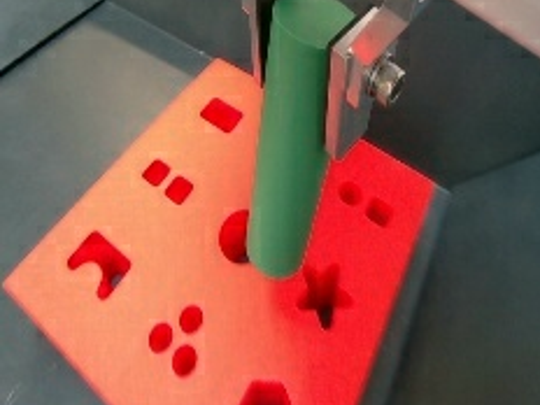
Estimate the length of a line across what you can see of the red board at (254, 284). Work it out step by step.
True size ≈ 22.9 cm
Edges: (121, 157), (363, 388)
Size in pixels = sqrt((363 - 121)^2 + (388 - 157)^2) = 335 px
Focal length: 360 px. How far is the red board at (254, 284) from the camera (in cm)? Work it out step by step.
Distance = focal length * true size / size in pixels = 360 * 22.9 / 335 = 24.6 cm
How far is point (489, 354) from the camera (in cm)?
22.1
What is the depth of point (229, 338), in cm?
23.0
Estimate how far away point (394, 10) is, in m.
0.109
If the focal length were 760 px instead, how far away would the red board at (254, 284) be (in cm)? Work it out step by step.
Distance = focal length * true size / size in pixels = 760 * 22.9 / 335 = 52.0 cm
